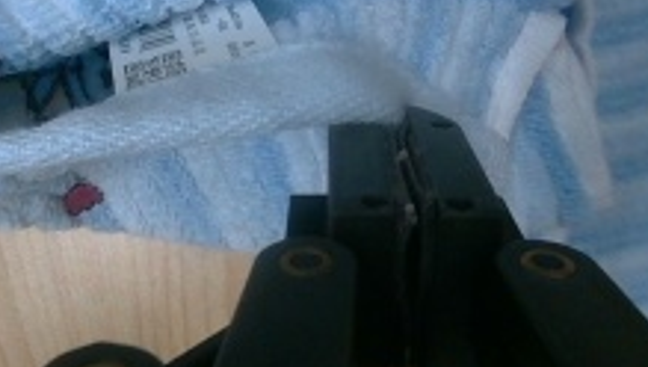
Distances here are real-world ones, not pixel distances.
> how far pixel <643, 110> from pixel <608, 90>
1.2 centimeters
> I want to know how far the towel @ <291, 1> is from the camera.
15.0 centimeters
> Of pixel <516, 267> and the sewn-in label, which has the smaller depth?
pixel <516, 267>
